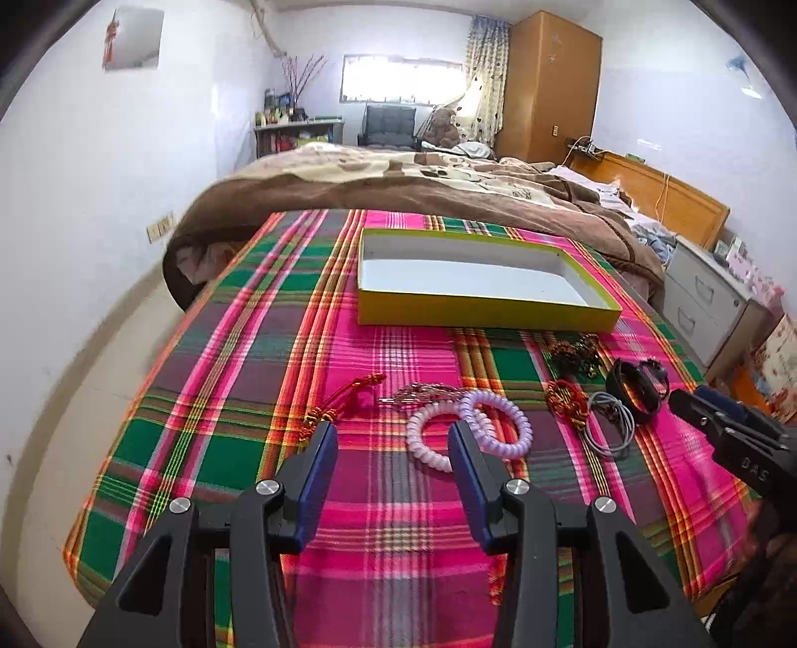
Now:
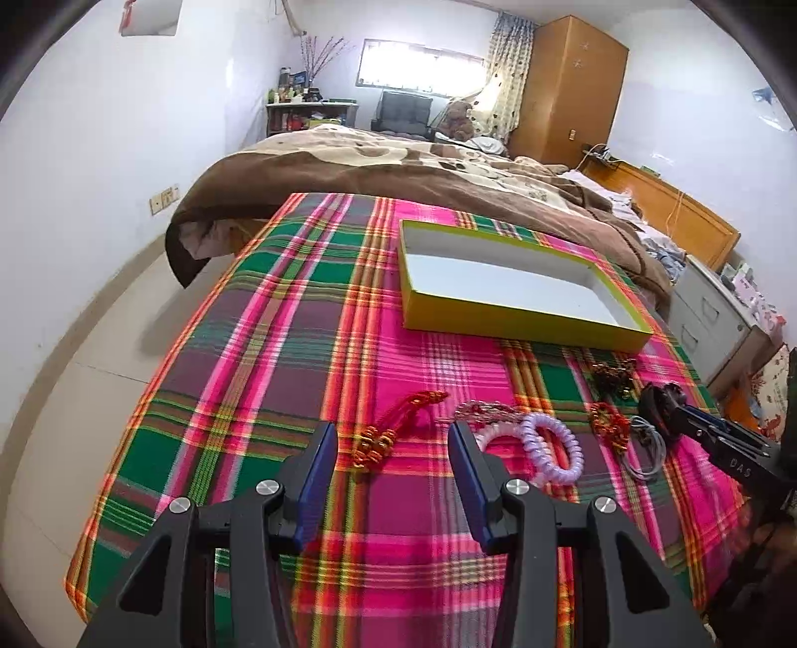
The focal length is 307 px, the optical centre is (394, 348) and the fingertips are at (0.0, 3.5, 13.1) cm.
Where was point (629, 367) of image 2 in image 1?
[590, 343]
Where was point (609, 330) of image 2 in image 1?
[574, 311]
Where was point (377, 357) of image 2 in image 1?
[330, 350]
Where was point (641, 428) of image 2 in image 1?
[608, 404]
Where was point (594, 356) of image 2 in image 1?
[556, 337]
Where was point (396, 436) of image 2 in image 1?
[339, 415]
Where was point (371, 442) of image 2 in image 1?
[315, 420]
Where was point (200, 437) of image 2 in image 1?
[179, 422]
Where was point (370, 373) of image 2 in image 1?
[323, 364]
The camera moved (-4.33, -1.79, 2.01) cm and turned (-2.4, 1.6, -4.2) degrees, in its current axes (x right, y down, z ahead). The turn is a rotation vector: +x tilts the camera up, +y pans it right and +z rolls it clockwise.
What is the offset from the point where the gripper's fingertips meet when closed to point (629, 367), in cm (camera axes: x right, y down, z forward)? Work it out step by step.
Same point in image 1: (590, 343)
Lens distortion: too large to triangulate
Estimated depth ≈ 21.5 cm
Right of the camera ≈ 21.0 cm
Down from the camera ≈ 1.7 cm
From the fingertips = (right, down, depth) - fingertips = (21.0, 1.7, 21.5) - (0.0, 3.5, 13.1) = (21.0, -1.8, 8.4) cm
Between the fingers? no
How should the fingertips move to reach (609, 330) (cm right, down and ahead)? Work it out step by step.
Same point in image 1: (574, 311)
Lens distortion: too large to triangulate
Estimated depth ≈ 24.2 cm
Right of the camera ≈ 20.6 cm
Down from the camera ≈ -1.7 cm
From the fingertips = (right, down, depth) - fingertips = (20.6, -1.7, 24.2) - (0.0, 3.5, 13.1) = (20.6, -5.2, 11.1) cm
Between the fingers? no
